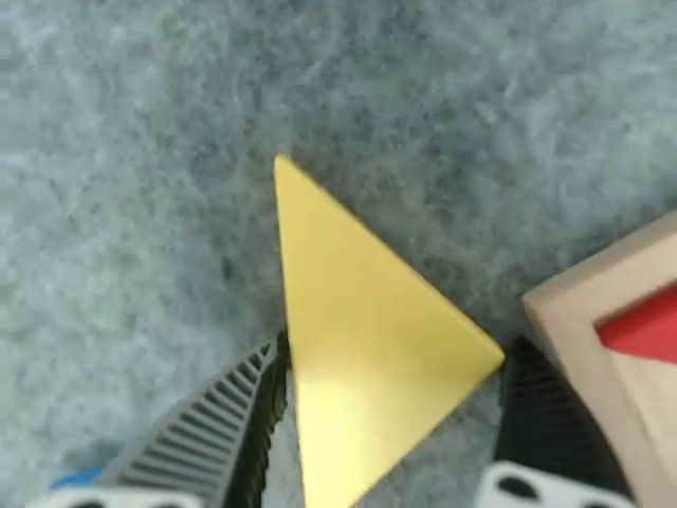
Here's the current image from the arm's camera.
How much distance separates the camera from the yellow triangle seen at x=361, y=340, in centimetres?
The depth is 11.1 cm.
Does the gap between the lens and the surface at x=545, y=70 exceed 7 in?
No.
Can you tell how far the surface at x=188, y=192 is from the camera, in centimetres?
I'd say 12.1 cm.
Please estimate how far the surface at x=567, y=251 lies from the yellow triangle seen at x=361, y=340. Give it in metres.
They're about 0.057 m apart.
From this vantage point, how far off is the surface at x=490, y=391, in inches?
Close to 4.9 in.
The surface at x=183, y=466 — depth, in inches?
About 3.1 in.
